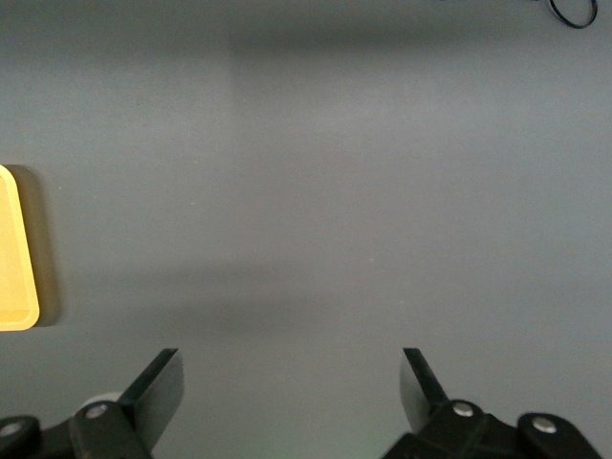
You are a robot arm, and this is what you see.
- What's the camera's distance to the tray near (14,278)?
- 23.4 in
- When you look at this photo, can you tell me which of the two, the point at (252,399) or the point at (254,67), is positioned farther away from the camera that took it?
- the point at (252,399)
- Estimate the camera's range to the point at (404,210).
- 22.5 in
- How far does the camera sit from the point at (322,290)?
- 23.5 in
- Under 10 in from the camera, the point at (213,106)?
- no
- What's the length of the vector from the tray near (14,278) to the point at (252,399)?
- 17.3 in
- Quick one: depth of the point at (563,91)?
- 21.1 in
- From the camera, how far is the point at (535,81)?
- 21.0 in
